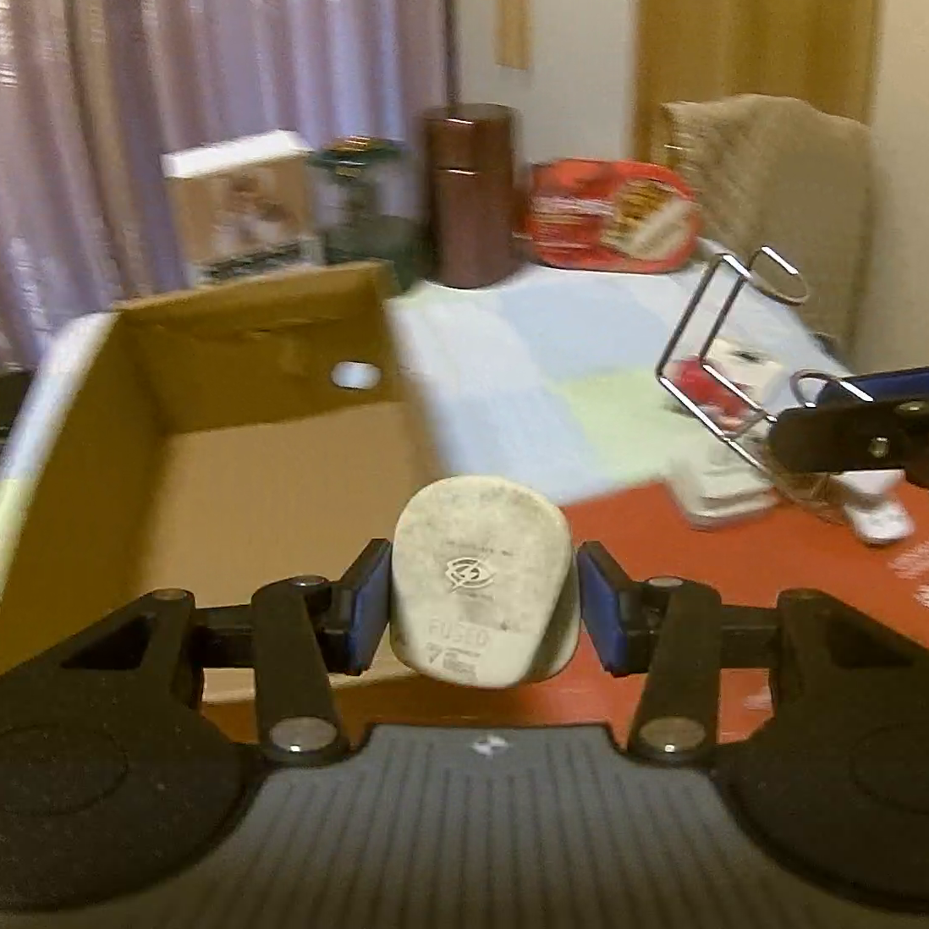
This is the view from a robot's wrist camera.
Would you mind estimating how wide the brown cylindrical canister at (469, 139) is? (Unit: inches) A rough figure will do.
4 inches.
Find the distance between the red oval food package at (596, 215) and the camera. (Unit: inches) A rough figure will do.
28 inches.
